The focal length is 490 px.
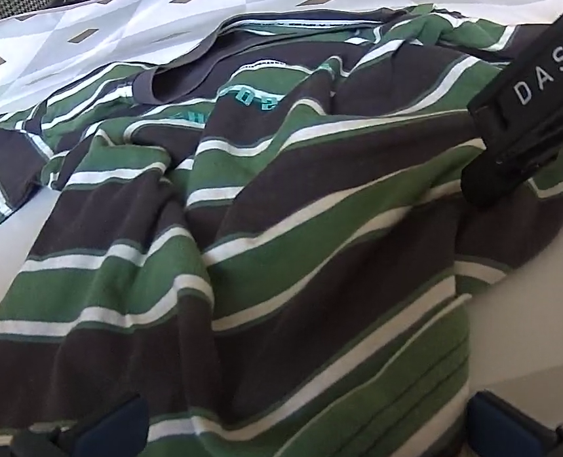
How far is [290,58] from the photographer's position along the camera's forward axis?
0.332 metres

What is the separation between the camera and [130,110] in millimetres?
319

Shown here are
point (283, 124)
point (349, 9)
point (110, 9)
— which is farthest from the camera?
point (110, 9)

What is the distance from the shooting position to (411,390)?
0.145 metres

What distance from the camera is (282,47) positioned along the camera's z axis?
13.53 inches

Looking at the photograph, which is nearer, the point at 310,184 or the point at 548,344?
the point at 548,344

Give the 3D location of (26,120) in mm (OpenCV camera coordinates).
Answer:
(-204, -91, 348)

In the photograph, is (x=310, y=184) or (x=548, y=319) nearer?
(x=548, y=319)

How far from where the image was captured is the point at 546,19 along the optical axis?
0.375m

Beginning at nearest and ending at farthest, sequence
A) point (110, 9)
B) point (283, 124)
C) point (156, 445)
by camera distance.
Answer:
1. point (156, 445)
2. point (283, 124)
3. point (110, 9)

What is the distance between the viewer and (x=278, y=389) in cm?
15.9

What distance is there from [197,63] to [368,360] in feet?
0.880

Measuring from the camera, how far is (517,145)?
0.126 m

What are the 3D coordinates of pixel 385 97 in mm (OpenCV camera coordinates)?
(60, -78, 274)

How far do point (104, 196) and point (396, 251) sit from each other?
14.3 cm

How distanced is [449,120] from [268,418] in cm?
17.0

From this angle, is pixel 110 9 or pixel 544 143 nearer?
pixel 544 143

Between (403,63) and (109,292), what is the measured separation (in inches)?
8.24

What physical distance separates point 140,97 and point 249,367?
0.716 ft

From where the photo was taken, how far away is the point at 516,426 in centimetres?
10.0

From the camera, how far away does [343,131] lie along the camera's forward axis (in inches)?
9.13

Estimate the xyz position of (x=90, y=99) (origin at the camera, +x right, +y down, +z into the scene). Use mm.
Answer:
(-142, -99, 337)

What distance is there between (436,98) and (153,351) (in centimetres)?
20.1
